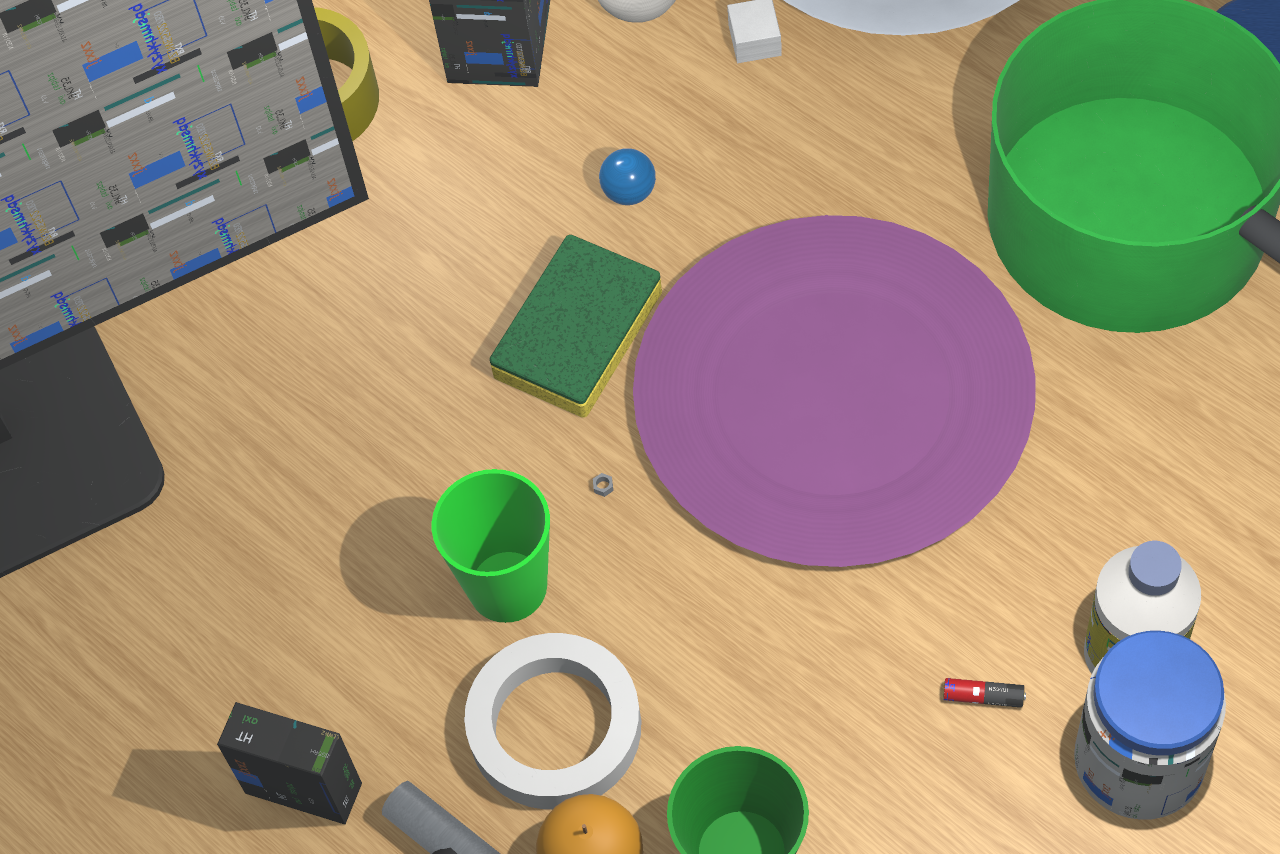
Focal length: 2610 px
<question>How far does the sponge seen at (x=576, y=325) lie from the point of view of this shot? A rough figure will do.</question>
<answer>177 cm</answer>
<question>Tell me how far into the scene the block seen at (x=754, y=30) sits, measured from the camera. A rough figure will do.</question>
<answer>188 cm</answer>
<question>How far away from the viewer does the pot seen at (x=1136, y=163) sit? A rough figure will do.</question>
<answer>183 cm</answer>
<question>Give me the range from the camera to the nut seen at (x=600, y=479). A rough figure will do.</question>
<answer>174 cm</answer>
<question>Point (x=744, y=21): more than 400 cm from the lens or not?</question>
<answer>No</answer>
<question>What distance is point (x=684, y=419) from the camera at? A rough figure will do.</question>
<answer>175 cm</answer>
<question>Can you tell how far point (x=116, y=437) is from the camera? A rough figure will do.</question>
<answer>178 cm</answer>
